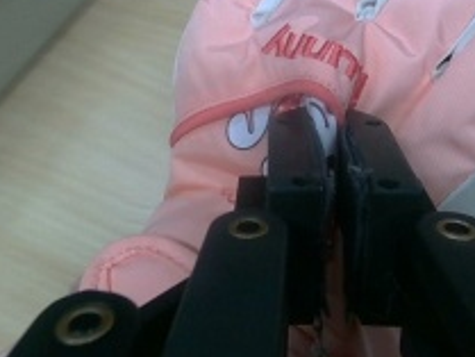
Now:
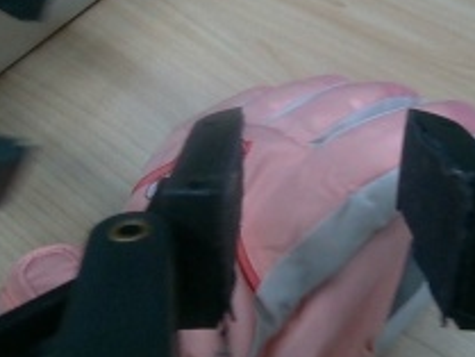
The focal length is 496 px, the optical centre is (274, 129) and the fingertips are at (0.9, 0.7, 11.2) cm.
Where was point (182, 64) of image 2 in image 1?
[125, 109]
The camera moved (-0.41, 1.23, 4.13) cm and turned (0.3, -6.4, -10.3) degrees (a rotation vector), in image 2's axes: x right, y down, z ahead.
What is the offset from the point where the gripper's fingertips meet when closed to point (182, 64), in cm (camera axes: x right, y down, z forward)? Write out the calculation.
Same point in image 1: (125, 109)
Lens distortion: small
Without the rotation = (125, 109) rotated by (-0.3, 6.4, 10.3) degrees = (189, 91)
Shift in y = 91 - 64 = 27 px
Pixels from centre = 91 - 129 = -38 px
Depth = (focal length × move down - pixels from centre × move ahead) / shift = (496 × 1.23 - (-38) × 4.13) / 27 = (610.08 - (-156.94)) / 27 = 767.02 / 27 = 28.4 cm
Right of the camera = (x - centre x) × depth / focal length = (182 - 274) × 28.4 / 496 = -5.3 cm
Down from the camera = (y - centre y) × depth / focal length = (64 - 129) × 28.4 / 496 = -3.7 cm
From the fingertips = (right, down, depth) - fingertips = (-5.3, -3.7, 28.4) - (0.9, 0.7, 11.2) = (-6.2, -4.4, 17.2) cm
Between the fingers? no
